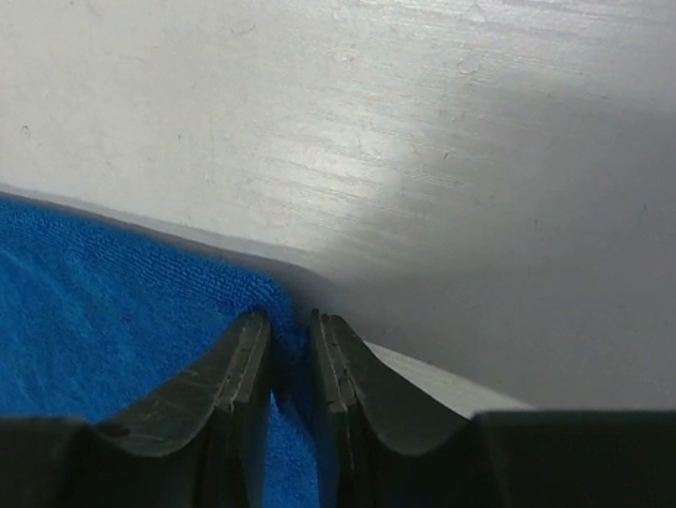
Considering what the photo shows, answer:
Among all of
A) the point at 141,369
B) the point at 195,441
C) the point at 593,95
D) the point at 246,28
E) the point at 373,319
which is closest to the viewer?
the point at 195,441

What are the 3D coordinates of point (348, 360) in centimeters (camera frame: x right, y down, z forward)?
(0.2, 1.9, 10.4)

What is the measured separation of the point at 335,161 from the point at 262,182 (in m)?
0.022

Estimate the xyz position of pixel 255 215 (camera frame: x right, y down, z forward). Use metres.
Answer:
(-0.022, -0.010, 0.150)

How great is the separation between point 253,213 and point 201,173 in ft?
0.060

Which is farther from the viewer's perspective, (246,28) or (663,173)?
(246,28)

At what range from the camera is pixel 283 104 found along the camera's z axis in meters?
0.132

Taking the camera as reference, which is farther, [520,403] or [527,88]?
[520,403]

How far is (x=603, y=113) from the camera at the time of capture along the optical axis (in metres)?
0.104

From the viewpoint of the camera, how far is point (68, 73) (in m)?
0.159

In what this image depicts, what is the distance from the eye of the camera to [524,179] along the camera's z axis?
11.6 cm

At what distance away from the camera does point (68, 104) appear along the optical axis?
0.539 feet

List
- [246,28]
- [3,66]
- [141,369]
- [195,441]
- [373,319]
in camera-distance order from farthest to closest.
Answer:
[141,369] → [3,66] → [373,319] → [246,28] → [195,441]

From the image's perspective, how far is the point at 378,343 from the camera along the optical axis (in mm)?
151

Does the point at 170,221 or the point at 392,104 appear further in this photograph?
the point at 170,221

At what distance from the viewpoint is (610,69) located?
101mm

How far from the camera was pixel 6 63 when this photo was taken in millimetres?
169

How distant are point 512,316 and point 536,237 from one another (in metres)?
0.020

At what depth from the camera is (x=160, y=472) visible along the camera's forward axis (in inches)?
1.71

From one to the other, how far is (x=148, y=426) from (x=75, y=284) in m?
0.140

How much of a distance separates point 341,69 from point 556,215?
0.053 metres

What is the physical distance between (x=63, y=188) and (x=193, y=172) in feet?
0.193

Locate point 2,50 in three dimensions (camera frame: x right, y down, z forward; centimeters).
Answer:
(-10.3, -6.3, 16.7)
